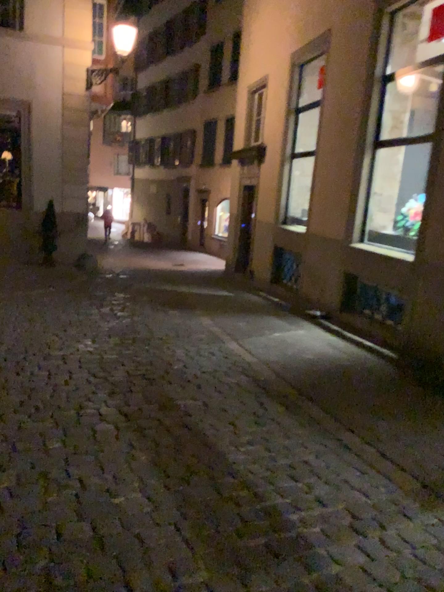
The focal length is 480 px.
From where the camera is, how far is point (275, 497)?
8.11 feet

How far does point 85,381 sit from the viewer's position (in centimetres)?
386

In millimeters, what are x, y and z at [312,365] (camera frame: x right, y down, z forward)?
(918, 765, 4867)

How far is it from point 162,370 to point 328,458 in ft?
6.11

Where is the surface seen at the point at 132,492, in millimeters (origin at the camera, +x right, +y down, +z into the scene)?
(-439, 998, 2373)

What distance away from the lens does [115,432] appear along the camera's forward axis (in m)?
3.01

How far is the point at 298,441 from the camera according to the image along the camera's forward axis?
3.19 metres

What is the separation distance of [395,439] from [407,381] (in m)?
1.29

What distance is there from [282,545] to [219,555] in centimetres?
29

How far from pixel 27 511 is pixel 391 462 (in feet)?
6.86

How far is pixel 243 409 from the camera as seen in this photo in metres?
3.66

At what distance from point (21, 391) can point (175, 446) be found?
133cm

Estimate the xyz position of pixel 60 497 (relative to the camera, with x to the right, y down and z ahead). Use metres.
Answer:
(-0.75, 0.97, 2.26)

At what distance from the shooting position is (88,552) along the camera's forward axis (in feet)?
6.32

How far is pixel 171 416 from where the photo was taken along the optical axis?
3375 mm

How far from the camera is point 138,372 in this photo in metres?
4.25

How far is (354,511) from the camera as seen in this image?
2424 millimetres
